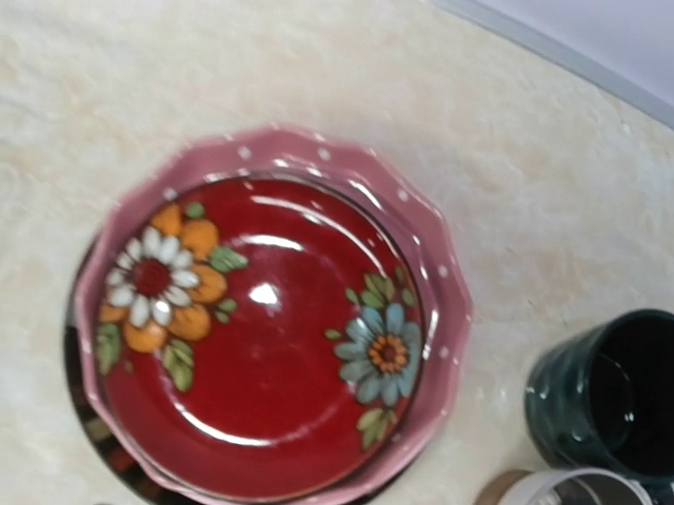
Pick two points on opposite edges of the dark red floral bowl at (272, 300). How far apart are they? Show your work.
Physical size ≈ 19.5 cm
Edges: (77, 315), (470, 315)
Size in the image = 470 − 77 = 393 px
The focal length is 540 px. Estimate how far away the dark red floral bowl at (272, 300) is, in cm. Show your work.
Distance = focal length × physical size / size in the image = 540 × 19.5 / 393 = 26.8 cm
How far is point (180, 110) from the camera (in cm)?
36.2
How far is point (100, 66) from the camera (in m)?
0.370
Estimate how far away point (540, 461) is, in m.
0.307
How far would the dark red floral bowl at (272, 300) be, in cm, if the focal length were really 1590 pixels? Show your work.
Distance = focal length × physical size / size in the image = 1590 × 19.5 / 393 = 78.9 cm
